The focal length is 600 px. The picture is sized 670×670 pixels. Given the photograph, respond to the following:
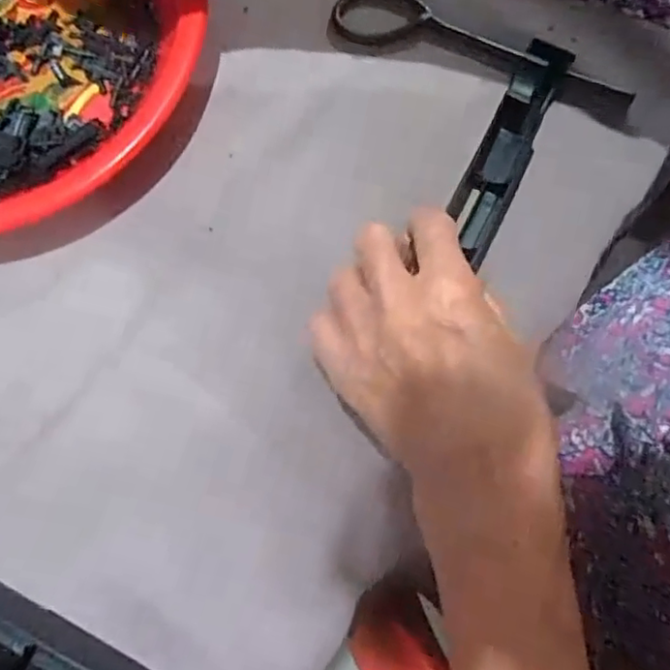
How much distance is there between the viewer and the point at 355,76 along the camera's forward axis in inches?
13.46

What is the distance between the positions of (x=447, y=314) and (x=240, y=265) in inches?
5.11

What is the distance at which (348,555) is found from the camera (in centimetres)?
30.0

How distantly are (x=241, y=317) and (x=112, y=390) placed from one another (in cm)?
7.4

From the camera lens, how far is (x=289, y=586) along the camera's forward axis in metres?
0.301

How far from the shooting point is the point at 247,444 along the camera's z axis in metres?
0.303

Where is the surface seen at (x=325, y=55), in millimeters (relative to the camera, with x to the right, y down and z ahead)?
(-6, -166, 340)

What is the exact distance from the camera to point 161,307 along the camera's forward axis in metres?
0.316

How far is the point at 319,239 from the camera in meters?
0.322

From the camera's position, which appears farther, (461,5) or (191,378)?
(461,5)

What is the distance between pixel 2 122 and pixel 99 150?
0.059m

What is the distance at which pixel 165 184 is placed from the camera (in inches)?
13.25

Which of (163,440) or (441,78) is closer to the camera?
(163,440)

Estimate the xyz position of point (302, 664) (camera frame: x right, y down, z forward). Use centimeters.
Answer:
(-1.6, 14.7, 29.6)

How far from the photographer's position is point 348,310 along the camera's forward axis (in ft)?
0.864

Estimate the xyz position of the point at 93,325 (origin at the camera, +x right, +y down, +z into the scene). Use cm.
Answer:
(-12.7, -0.7, 31.6)

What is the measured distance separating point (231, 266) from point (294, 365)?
6.5cm

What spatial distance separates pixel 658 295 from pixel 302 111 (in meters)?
0.256

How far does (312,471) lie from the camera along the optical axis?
30.1 centimetres

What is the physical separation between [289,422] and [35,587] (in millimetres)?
142

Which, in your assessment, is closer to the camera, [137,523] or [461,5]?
[137,523]
